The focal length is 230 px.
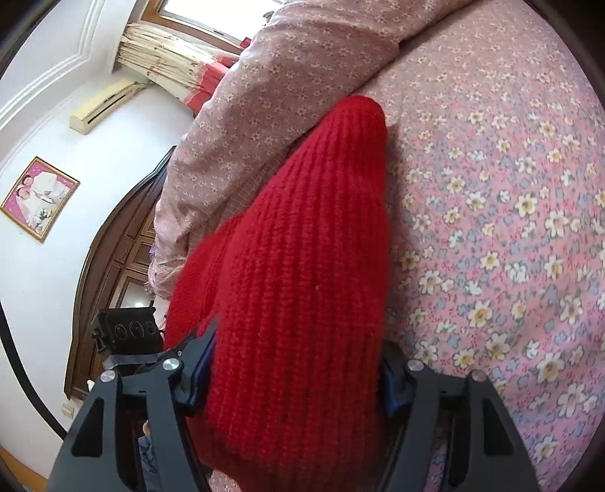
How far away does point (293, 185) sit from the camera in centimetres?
10.6

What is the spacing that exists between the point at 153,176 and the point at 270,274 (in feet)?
6.362

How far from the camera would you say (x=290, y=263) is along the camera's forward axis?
0.275 ft

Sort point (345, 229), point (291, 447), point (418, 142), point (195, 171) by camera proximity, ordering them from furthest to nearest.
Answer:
1. point (195, 171)
2. point (418, 142)
3. point (345, 229)
4. point (291, 447)

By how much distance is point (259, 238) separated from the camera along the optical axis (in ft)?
0.314

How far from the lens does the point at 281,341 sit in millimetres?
73

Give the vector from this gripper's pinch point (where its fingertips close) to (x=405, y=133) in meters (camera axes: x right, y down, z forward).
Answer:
(0.085, -0.132, 0.013)

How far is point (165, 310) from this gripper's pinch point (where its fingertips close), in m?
0.958

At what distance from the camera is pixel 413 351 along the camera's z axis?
8.9cm

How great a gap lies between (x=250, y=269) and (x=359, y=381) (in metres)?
0.059

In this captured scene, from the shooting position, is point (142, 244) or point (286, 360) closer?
point (286, 360)

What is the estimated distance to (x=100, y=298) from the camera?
106.6 centimetres

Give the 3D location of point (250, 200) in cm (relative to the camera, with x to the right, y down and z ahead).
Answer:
(-7.5, -10.6, 40.6)

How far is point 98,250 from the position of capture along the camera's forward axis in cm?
113.5

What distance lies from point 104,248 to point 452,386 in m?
1.720

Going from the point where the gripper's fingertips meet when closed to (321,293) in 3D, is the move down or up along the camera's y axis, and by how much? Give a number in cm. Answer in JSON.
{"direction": "up", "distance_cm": 2.4}

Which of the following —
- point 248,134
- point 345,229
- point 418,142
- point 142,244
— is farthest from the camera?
point 142,244

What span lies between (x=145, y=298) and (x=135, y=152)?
51.19 inches

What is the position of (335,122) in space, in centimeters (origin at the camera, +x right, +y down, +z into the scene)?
(3.1, -9.7, 14.3)

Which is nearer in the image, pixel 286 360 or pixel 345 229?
pixel 286 360

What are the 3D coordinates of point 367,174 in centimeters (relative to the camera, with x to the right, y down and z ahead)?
(4.4, -4.9, 12.3)

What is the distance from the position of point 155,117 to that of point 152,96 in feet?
1.278

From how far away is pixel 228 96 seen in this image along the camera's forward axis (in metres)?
0.257

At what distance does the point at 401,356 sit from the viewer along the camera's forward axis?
0.268 feet

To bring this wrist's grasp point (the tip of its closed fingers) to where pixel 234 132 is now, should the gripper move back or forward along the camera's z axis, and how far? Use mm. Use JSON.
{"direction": "forward", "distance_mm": 160}

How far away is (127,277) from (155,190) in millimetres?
740

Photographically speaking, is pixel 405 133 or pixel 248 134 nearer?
pixel 405 133
